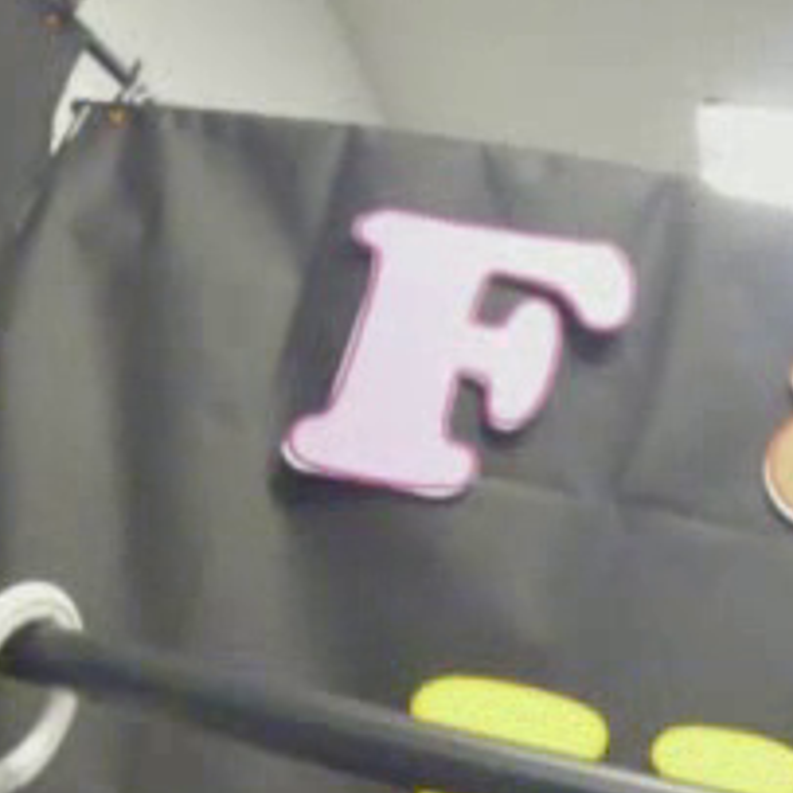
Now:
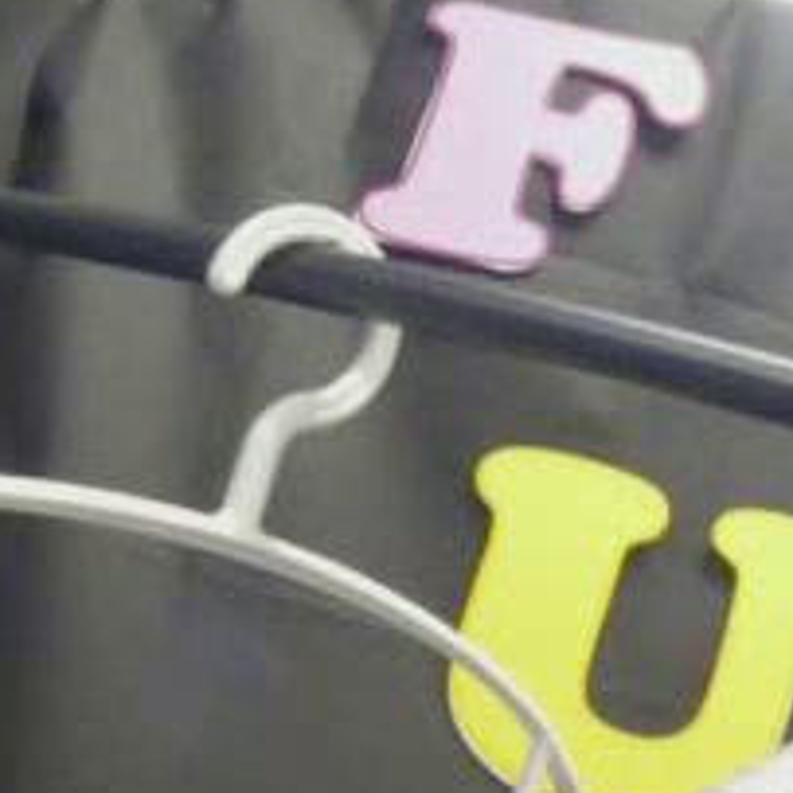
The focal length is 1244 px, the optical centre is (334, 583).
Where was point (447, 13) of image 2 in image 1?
[371, 224]
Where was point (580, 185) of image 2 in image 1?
[507, 401]
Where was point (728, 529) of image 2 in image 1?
[670, 746]
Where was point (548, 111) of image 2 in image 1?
[473, 324]
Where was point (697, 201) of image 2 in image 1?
[629, 407]
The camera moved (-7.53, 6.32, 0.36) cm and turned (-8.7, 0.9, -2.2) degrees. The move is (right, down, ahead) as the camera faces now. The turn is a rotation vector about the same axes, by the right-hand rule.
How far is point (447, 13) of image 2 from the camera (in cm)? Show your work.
Same point in image 1: (371, 224)
Lens distortion: too large to triangulate
Depth by eye ≈ 116.7 cm
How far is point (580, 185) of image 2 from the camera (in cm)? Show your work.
Same point in image 1: (507, 401)
Lens distortion: too large to triangulate
Depth by eye ≈ 110.6 cm
